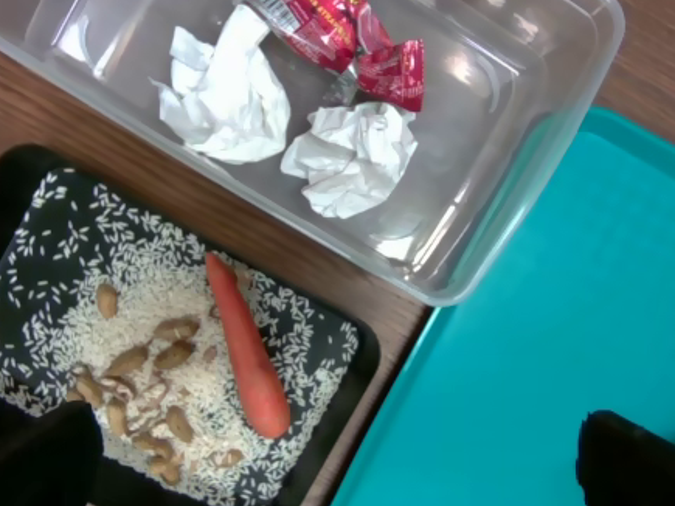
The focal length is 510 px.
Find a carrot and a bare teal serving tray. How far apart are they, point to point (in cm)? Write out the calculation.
Carrot: pixel (263, 390), depth ≈ 32.8 cm
Bare teal serving tray: pixel (647, 312), depth ≈ 36.8 cm
Difference across the image ≈ 28.0 cm
Depth difference = 36.8 - 32.8 = 4.0 cm
Straight-line distance = √(difference across the image² + depth difference²) = √(28.0² + 4.0²) = 28.3 cm
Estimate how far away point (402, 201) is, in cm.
35.4
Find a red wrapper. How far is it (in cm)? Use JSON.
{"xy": [311, 2], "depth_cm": 31.7}
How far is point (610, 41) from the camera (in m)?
0.253
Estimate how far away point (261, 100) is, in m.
0.318
